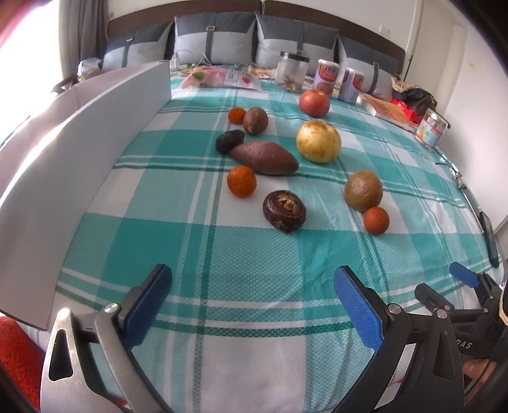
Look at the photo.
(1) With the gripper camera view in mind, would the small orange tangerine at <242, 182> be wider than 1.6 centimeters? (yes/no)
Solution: yes
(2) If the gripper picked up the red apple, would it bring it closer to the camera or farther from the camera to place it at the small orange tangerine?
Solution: closer
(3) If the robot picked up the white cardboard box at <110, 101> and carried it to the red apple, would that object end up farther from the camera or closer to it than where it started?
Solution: farther
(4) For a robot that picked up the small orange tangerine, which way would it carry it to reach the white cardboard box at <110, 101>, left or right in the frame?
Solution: left
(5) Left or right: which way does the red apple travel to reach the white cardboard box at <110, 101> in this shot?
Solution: left
